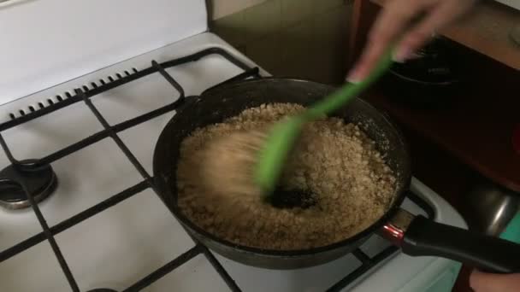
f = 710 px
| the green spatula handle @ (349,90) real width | 1.7 centimeters |
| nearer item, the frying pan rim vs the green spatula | the frying pan rim |
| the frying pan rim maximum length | 25.3 centimeters |
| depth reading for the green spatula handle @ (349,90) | 80.4 centimeters |
